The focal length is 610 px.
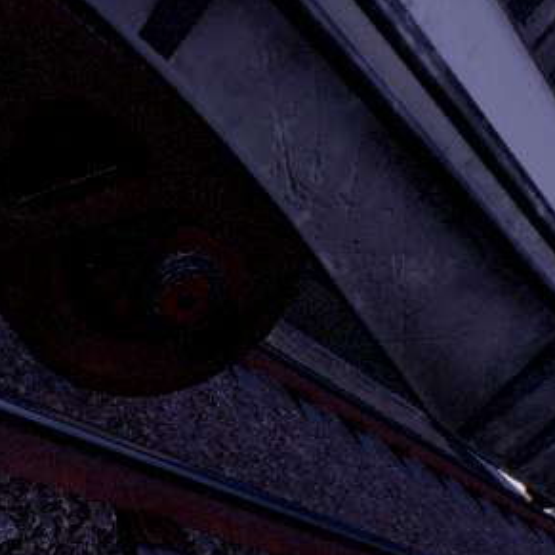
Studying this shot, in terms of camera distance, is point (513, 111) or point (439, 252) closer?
point (513, 111)

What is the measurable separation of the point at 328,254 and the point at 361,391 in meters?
6.84

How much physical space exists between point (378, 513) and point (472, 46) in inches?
116

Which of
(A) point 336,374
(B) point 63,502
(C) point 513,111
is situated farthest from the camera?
(A) point 336,374

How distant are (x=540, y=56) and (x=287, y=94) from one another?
0.84 m

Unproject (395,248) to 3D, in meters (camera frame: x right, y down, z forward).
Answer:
(0.34, -0.07, 1.94)

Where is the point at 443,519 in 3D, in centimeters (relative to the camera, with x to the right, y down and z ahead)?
(132, 197, 492)

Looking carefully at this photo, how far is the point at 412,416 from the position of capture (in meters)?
9.91

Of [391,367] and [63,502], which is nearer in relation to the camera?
[63,502]

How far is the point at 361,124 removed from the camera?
1.69 m

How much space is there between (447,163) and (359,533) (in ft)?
5.35

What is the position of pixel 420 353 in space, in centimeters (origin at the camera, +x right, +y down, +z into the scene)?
(48, 28, 221)

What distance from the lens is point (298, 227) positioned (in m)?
1.74

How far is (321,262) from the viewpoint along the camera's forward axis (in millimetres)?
1824

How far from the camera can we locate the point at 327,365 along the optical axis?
8.29 meters

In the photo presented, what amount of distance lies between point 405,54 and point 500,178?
485mm

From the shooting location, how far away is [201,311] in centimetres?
175

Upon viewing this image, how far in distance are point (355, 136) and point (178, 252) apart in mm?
538

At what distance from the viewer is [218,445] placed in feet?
9.53

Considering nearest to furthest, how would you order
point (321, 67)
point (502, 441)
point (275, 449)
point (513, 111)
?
point (321, 67)
point (513, 111)
point (502, 441)
point (275, 449)

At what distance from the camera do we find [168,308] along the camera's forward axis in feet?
5.56

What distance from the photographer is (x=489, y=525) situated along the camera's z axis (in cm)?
605

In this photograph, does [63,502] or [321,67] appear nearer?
[321,67]
